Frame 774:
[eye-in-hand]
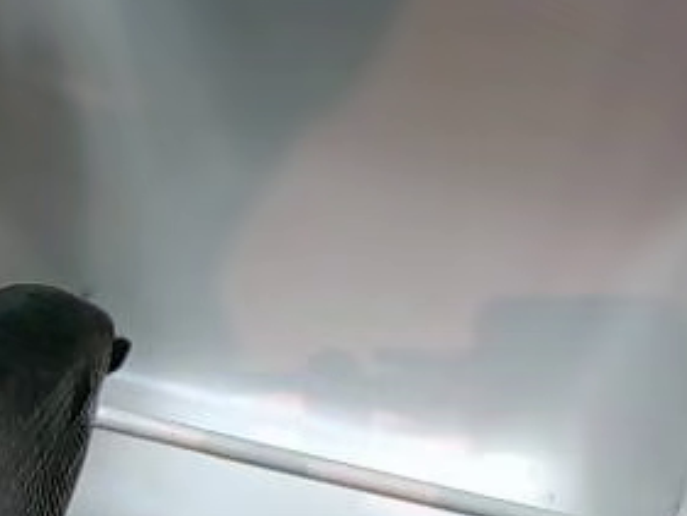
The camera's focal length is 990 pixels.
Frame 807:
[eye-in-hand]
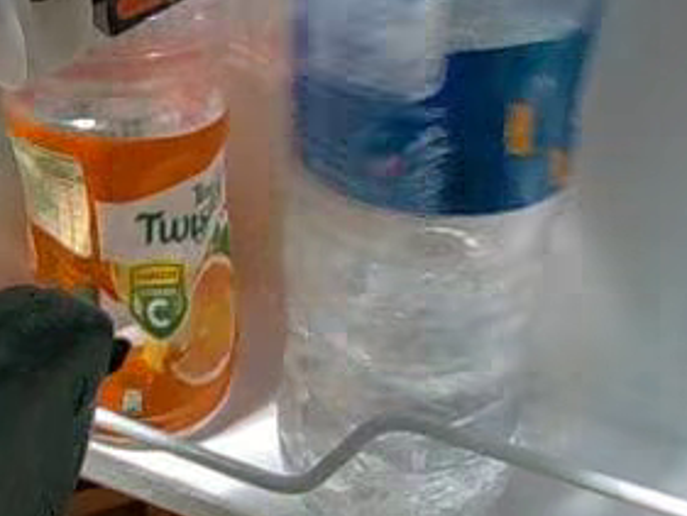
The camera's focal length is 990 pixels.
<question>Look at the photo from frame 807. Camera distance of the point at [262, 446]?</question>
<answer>27.8 centimetres.</answer>
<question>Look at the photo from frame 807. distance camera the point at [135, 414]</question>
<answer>26.8 centimetres.</answer>
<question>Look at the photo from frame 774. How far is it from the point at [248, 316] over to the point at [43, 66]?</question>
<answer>7.7 centimetres.</answer>
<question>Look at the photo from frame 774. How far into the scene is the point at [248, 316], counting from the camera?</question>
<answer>24.8 centimetres.</answer>
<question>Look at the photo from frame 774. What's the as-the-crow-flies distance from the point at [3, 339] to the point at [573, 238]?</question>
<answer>15.7 centimetres.</answer>
